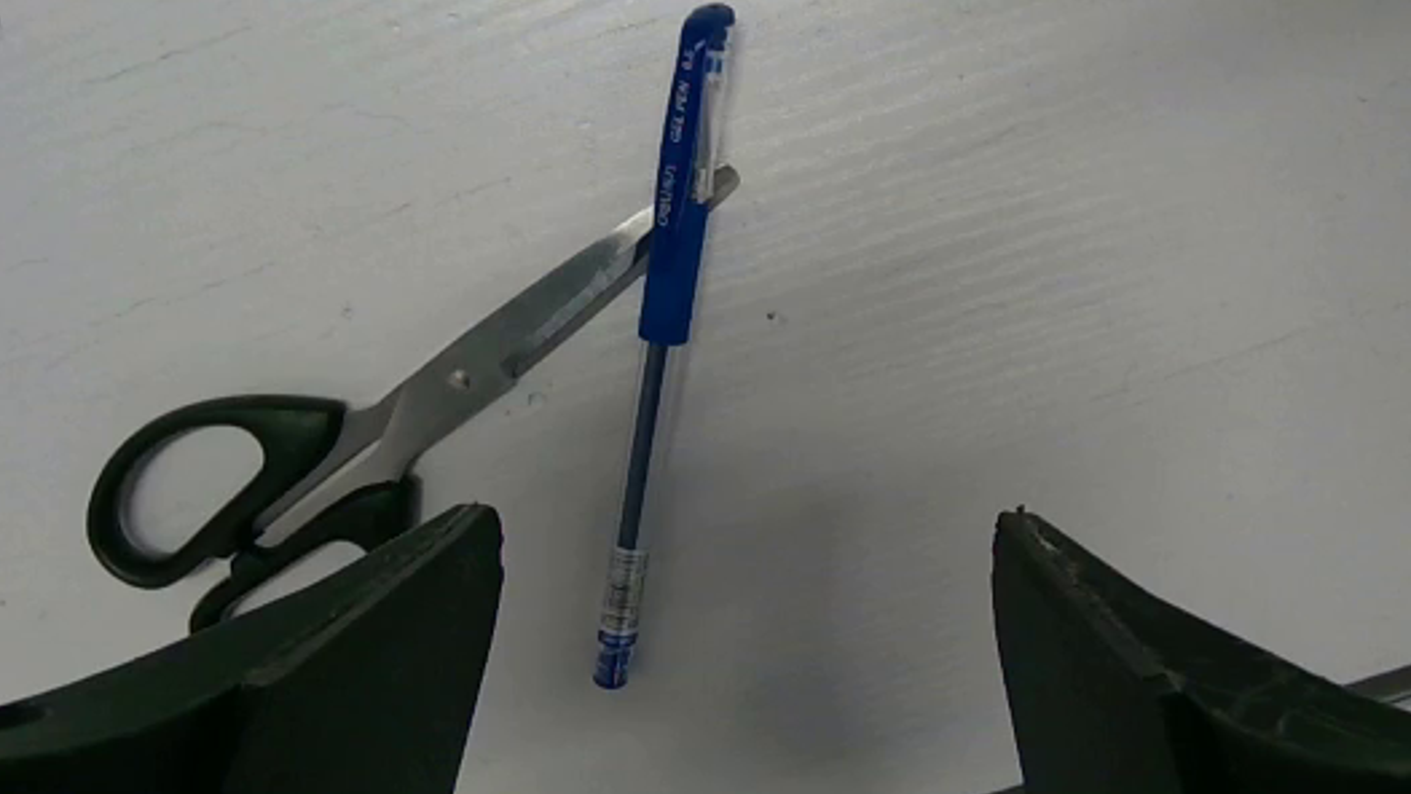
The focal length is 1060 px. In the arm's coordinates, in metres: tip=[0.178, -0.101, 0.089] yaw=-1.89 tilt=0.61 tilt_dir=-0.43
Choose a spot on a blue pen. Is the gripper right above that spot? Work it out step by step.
Blue pen: at (696, 95)
Spot straight below the gripper: (729, 388)
Error right in the picture ~ -0.006 m
Error up in the picture ~ 0.060 m
Picture right, in the arm's axes = (cos(yaw), sin(yaw)) = (cos(-1.89), sin(-1.89)) = (-0.314, -0.949)
Picture up, in the arm's axes = (-sin(yaw), cos(yaw)) = (0.949, -0.314)
Move = error right * picture right + error up * picture up = -0.006 * (-0.314, -0.949) + 0.060 * (0.949, -0.314) = (0.059, -0.013) m
Target = tip + move = (0.178, -0.101) + (0.059, -0.013) = (0.237, -0.114) m
Distance to move = sqrt(0.059**2 + (-0.013)**2) = 0.060 m
Lined up (within 0.02 m)? 0.060 >= 0.02, so no
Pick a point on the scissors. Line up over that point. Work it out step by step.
Scissors: at (307, 500)
Spot straight below the gripper: (729, 388)
Error right in the picture ~ -0.091 m
Error up in the picture ~ -0.023 m
Picture right, in the arm's axes = (cos(yaw), sin(yaw)) = (cos(-1.89), sin(-1.89)) = (-0.314, -0.949)
Picture up, in the arm's axes = (-sin(yaw), cos(yaw)) = (0.949, -0.314)
Move = error right * picture right + error up * picture up = -0.091 * (-0.314, -0.949) + (-0.023) * (0.949, -0.314) = (0.007, 0.094) m
Target = tip + move = (0.178, -0.101) + (0.007, 0.094) = (0.185, -0.007) m
Distance to move = sqrt(0.007**2 + 0.094**2) = 0.094 m
Lined up to begin with (within 0.02 m)? 0.094 >= 0.02, so no
